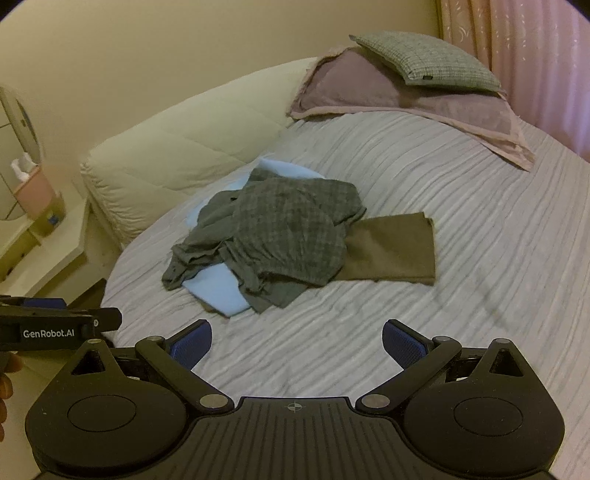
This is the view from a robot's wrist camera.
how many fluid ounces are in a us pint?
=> there are 16 us fluid ounces in a us pint.
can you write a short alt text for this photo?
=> a robot gripper facing a bed with a pile of rumpled dark clothing and cloth on it.
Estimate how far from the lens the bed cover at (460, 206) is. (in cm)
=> approximately 41.9 centimetres
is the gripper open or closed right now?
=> it's open
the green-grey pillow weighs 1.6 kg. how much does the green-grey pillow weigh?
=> 1.6 kg
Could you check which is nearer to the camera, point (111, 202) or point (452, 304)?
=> point (452, 304)
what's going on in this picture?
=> a black gripper with blue pads is in front of a bed with a pale striped cover, where a dark checked fabric lies bunched up with light blue and brown cloth, and there are pillows behind it.
